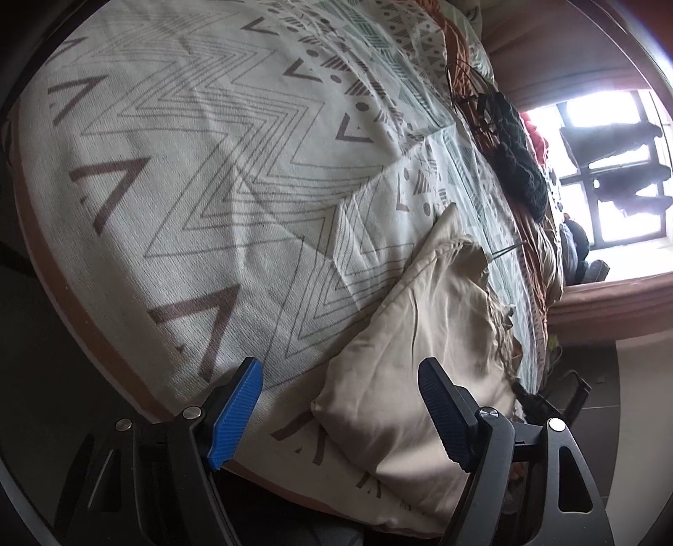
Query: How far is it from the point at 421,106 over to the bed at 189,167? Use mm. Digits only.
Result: 431
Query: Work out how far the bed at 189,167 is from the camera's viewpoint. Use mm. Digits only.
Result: 101
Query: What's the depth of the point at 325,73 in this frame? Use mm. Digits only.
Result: 188
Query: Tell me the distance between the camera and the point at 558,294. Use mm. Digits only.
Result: 1051
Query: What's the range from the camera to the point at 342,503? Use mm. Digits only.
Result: 132
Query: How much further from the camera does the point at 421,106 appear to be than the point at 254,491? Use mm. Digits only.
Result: 252
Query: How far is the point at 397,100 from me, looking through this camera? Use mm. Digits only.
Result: 296
